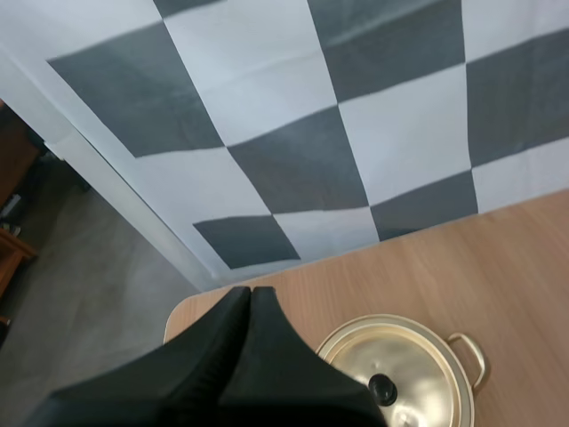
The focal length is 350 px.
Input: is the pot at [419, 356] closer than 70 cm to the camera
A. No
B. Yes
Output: B. Yes
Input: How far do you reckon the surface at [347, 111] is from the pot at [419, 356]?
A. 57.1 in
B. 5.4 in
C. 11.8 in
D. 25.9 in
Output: C. 11.8 in
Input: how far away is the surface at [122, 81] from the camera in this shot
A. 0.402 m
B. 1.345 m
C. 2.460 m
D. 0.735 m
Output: A. 0.402 m
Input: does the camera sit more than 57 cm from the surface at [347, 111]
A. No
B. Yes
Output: A. No
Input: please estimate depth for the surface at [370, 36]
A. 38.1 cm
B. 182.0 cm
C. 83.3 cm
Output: A. 38.1 cm
